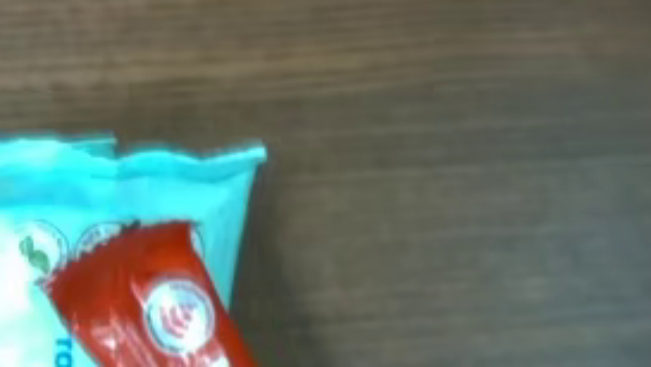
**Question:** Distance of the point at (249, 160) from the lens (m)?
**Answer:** The camera sees the point at (249, 160) at a depth of 0.174 m.

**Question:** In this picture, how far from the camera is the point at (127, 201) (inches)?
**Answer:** The point at (127, 201) has a depth from the camera of 6.2 in.

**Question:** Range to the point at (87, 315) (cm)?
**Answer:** The depth of the point at (87, 315) is 14.3 cm.

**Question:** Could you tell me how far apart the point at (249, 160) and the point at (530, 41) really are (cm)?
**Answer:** The distance of the point at (249, 160) from the point at (530, 41) is about 9.1 cm.

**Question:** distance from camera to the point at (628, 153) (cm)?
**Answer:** Relative to the camera, the point at (628, 153) sits at a depth of 22.2 cm.

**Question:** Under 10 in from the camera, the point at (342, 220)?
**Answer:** Yes.

